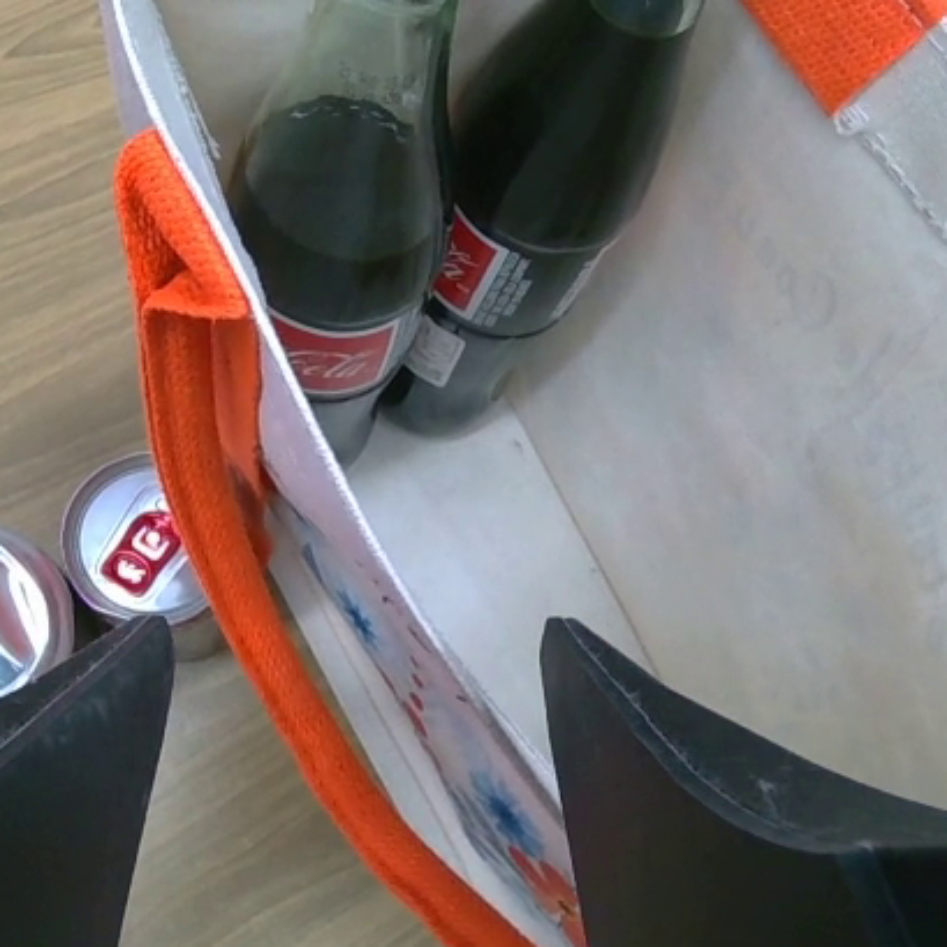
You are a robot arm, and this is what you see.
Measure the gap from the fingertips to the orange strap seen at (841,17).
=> 175 mm
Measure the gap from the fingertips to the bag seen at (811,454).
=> 184 mm
